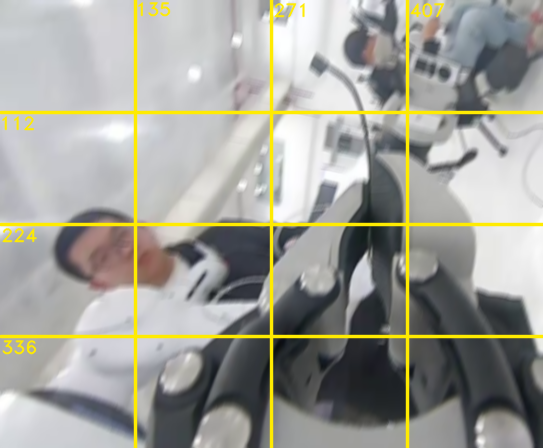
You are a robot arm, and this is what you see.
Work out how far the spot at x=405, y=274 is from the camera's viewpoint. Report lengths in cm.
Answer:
8.3
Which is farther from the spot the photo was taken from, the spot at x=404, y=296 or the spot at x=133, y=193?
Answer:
spot at x=133, y=193
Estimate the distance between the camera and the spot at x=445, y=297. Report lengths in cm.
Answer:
7.7
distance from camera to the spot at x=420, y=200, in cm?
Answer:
9.6
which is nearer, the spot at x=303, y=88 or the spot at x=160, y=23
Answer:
spot at x=160, y=23
